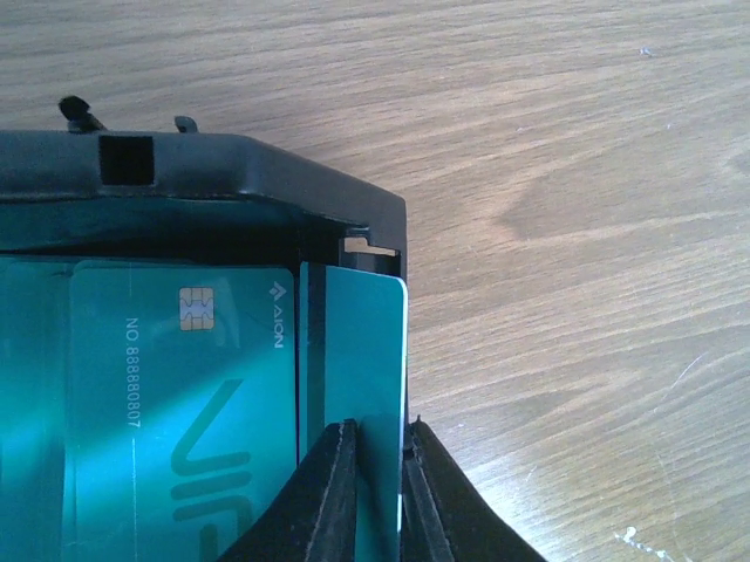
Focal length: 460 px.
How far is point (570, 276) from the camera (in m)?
0.17
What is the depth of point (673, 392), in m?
0.18
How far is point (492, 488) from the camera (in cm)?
16.4
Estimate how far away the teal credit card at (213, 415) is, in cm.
9.1
